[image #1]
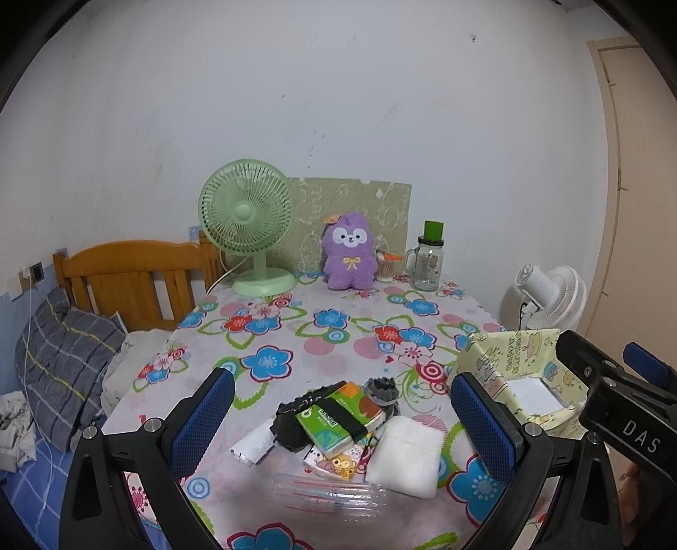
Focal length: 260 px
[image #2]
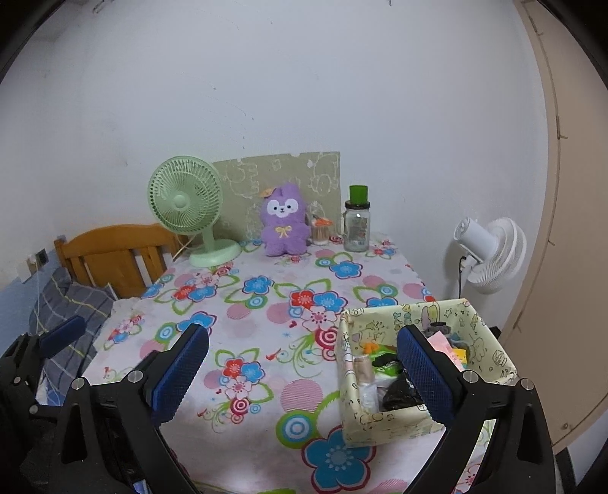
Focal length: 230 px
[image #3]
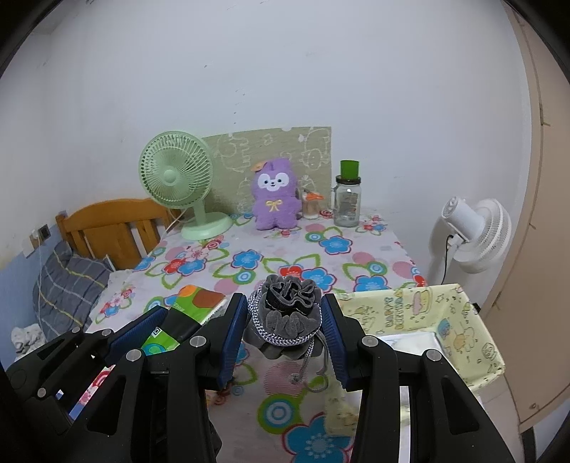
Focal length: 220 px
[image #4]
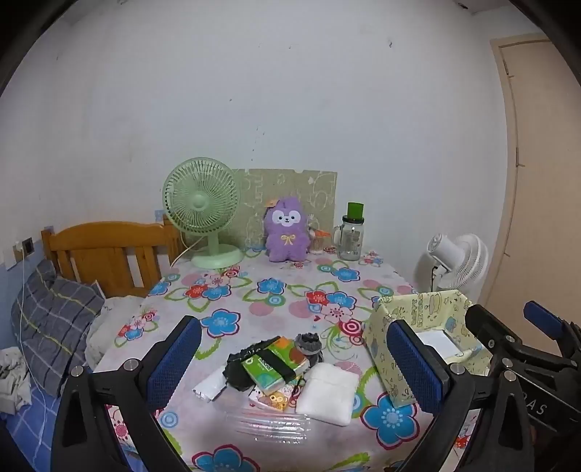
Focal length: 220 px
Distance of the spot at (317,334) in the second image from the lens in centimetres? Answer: 38.9 centimetres, roughly.
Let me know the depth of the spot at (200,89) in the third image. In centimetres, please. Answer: That's 55.4 centimetres.
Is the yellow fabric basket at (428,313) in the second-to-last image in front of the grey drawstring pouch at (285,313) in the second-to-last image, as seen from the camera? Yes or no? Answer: No
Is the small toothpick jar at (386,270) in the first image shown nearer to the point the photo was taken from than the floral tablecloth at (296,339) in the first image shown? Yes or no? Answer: No
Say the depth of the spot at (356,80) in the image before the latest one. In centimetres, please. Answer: 51.8 centimetres or so.
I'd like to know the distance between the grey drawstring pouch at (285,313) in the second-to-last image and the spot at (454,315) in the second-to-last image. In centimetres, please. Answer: Looks like 27.3 centimetres.
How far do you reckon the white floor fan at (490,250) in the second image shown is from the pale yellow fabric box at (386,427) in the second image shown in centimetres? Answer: About 73.2 centimetres, straight-line.
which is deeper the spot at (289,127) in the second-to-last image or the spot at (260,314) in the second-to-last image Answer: The spot at (289,127) in the second-to-last image, I'd say.
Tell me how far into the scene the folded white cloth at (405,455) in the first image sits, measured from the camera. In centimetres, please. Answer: About 22.3 centimetres from the camera.
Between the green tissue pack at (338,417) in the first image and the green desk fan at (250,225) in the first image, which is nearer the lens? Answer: the green tissue pack
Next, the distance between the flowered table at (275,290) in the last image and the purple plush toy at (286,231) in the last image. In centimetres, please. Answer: roughly 22.1 centimetres
